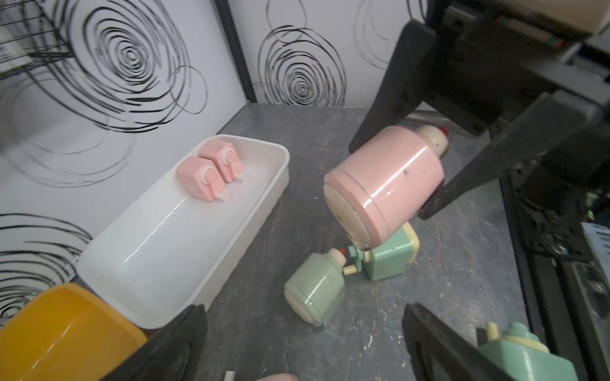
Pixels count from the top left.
Input: Is the green sharpener @ <314, 289>'s width under 200 millimeters?
Output: Yes
Input: Tell me how long the pink pencil sharpener @ <378, 188> is, end to end. Use millimeters.
Output: 87 millimeters
